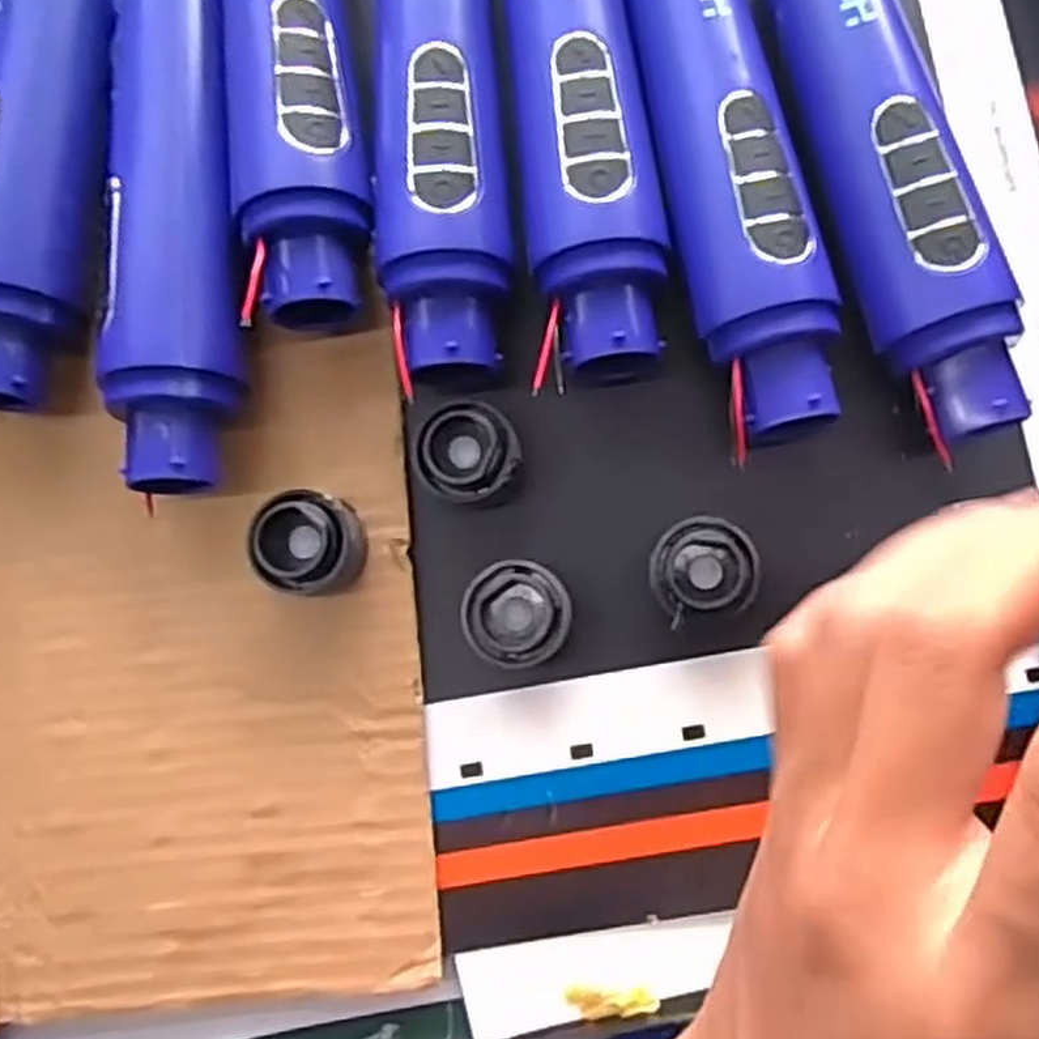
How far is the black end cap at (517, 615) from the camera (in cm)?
27.4
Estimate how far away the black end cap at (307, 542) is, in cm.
27.4
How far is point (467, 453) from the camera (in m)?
0.266
